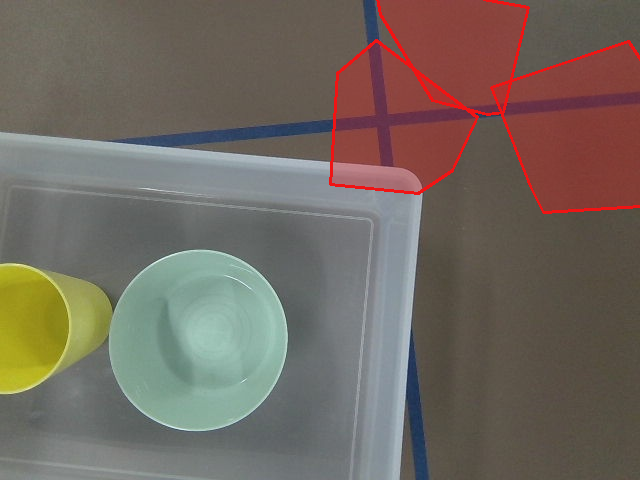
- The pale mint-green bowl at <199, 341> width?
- 12.0 centimetres
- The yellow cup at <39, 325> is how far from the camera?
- About 34.2 centimetres.
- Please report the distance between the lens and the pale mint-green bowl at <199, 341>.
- Close to 35.8 centimetres.
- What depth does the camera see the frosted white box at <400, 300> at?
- The depth is 27.3 centimetres.
